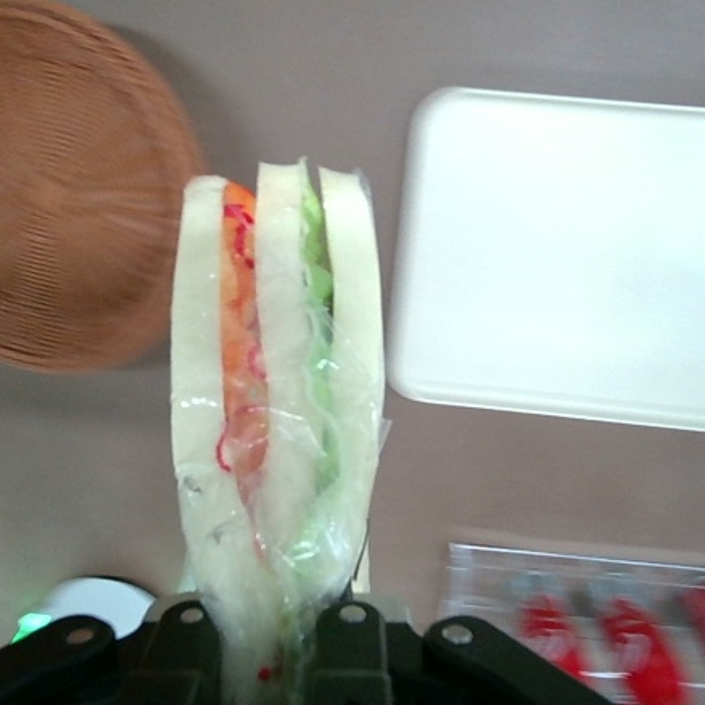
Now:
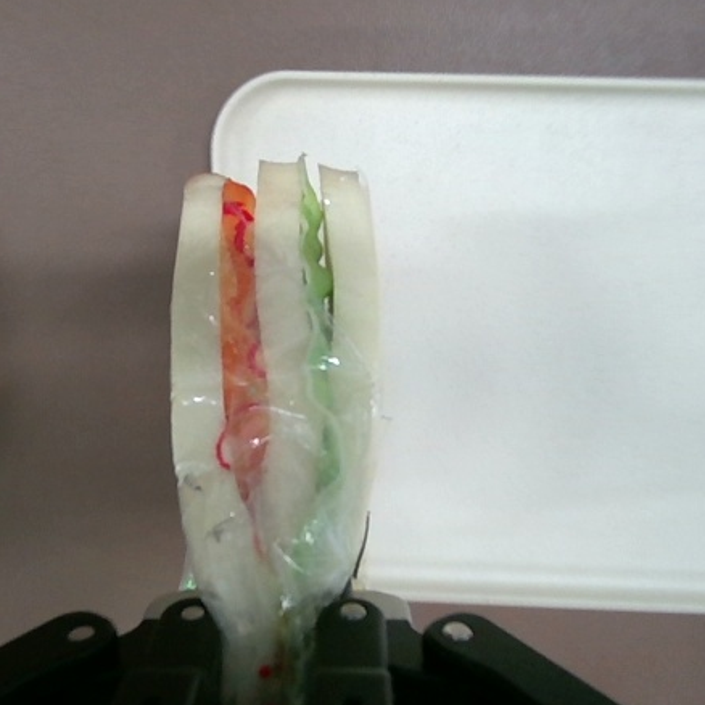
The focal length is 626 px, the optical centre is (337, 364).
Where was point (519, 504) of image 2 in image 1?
[570, 356]
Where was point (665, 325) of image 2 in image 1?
[668, 248]
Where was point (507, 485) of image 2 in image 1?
[564, 343]
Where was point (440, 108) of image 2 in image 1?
[547, 111]
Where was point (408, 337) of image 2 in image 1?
[514, 246]
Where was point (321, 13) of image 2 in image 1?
[485, 53]
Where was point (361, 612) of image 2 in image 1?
on the gripper
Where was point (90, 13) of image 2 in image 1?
[353, 45]
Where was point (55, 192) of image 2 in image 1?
[315, 146]
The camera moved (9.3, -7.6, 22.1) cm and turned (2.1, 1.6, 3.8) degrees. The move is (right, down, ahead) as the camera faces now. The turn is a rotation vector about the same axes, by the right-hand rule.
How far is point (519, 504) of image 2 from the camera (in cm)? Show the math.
Same point in image 1: (570, 356)
Lens distortion: small
Without the rotation = (570, 356) rotated by (-2.1, -1.6, -3.8) degrees = (550, 364)
Disparity in y = 364 - 504 = -140 px
Pixels from centre = 364 - 364 = 0 px
Depth = (focal length * move down - pixels from centre * move ahead) / disparity = (626 * (-7.6) - 0 * 22.1) / (-140) = (-4757.6 - 0) / (-140) = -4757.6 / (-140) = 34.0 cm
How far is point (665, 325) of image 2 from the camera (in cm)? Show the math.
Same point in image 1: (668, 248)
Lens distortion: small
Without the rotation = (668, 248) rotated by (-2.1, -1.6, -3.8) degrees = (636, 252)
Disparity in y = 252 - 325 = -73 px
Pixels from centre = 252 - 364 = -112 px
Depth = (focal length * move down - pixels from centre * move ahead) / disparity = (626 * (-7.6) - (-112) * 22.1) / (-73) = (-4757.6 - (-2475.2)) / (-73) = -2282.4 / (-73) = 31.3 cm
